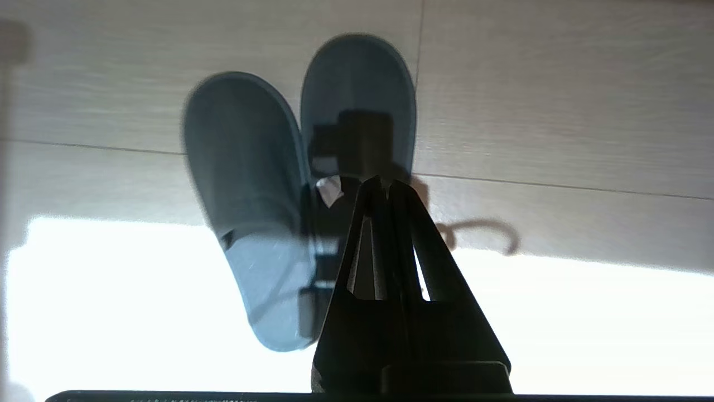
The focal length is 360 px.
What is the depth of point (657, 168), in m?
0.359
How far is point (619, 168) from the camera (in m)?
0.360
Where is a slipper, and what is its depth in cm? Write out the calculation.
Pixel: (241, 134)
Endpoints: (225, 72), (294, 350)
Size in the image = sqrt((294 - 225)^2 + (350 - 72)^2) = 286 px
Actual size ≈ 27.5 cm
Depth = focal length * actual size / size in the image = 360 * 27.5 / 286 = 34.6 cm
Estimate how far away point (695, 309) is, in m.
0.364
